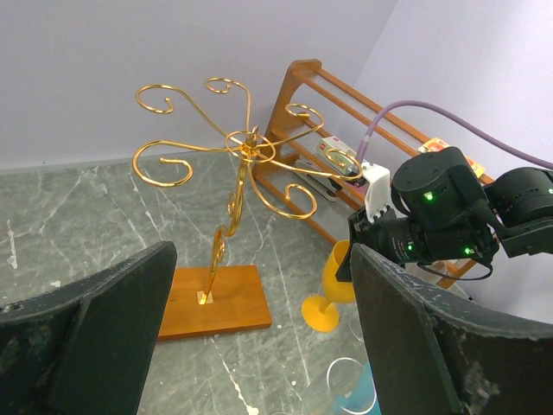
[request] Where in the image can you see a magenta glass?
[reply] Magenta glass not found
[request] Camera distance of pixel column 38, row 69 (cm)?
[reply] 56.2
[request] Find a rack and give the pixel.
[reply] column 242, row 147
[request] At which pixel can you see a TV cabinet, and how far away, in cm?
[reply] Not in the image
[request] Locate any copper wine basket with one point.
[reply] Not visible
